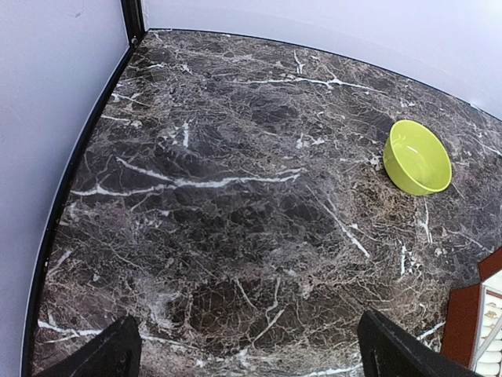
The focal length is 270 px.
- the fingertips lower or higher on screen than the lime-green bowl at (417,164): Lower.
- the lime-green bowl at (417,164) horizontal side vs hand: Right.
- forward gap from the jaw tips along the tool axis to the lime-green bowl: 27 centimeters.
